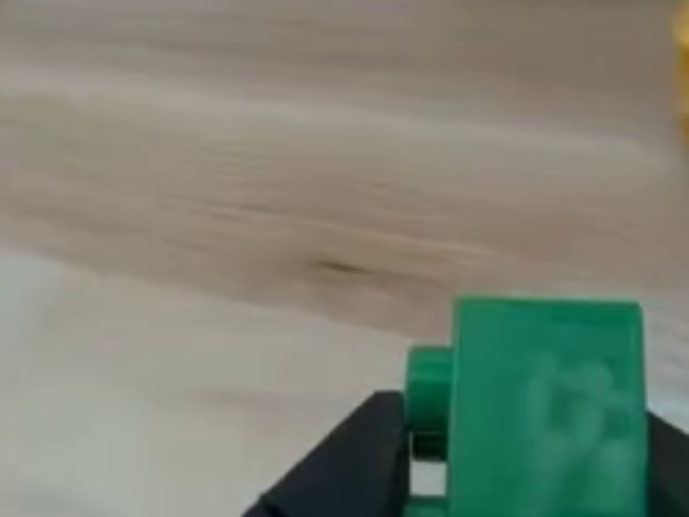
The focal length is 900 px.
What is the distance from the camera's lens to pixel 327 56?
191 mm

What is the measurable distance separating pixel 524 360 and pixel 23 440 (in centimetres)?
11.7

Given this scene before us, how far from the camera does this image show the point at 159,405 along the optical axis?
166 millimetres

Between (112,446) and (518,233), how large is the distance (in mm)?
82

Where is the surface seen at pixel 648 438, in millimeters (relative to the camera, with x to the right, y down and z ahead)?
(31, 18, 88)

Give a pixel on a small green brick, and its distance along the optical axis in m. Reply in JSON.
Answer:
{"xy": [543, 463], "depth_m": 0.083}

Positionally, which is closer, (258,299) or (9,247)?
(258,299)

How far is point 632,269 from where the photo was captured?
14.5 cm

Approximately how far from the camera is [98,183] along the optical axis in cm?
19.7

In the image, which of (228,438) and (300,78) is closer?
(228,438)

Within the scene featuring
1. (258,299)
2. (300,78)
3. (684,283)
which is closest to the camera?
(684,283)

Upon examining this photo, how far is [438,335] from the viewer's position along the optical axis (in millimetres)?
152

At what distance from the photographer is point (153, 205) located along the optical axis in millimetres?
188

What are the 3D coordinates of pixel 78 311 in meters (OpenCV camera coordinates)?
(-0.052, 0.010, 0.182)

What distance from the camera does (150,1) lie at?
21.8 centimetres

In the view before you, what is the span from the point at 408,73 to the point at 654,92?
0.160ft

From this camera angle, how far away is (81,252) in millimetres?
189

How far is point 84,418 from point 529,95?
103mm
